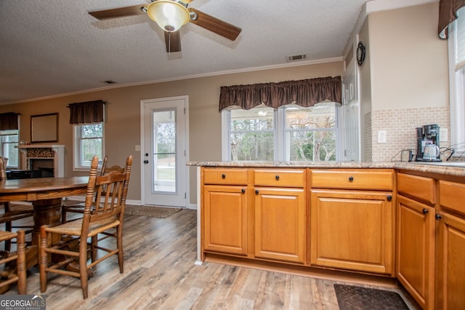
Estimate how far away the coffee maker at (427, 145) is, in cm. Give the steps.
Opposite edges: (427, 124), (427, 161)
True size ~ 30.7 cm
Size in the image = 161 - 124 = 37 px
Focal length ~ 220 px
Depth = focal length * true size / size in the image = 220 * 30.7 / 37 = 182.5 cm
